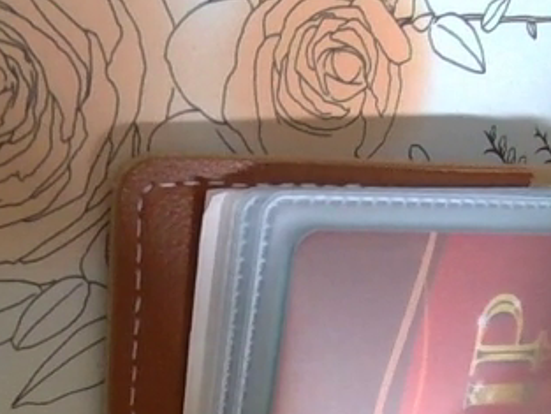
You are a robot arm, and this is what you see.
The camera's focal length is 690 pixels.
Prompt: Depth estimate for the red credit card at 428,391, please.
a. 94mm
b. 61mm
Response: a

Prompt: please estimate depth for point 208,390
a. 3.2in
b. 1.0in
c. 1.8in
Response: a

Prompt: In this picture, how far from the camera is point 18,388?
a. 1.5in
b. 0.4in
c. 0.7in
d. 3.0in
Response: d

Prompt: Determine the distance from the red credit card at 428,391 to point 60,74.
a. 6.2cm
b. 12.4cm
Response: a

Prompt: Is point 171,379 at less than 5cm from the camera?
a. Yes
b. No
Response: b

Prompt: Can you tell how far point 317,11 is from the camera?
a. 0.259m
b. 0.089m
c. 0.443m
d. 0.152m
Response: b

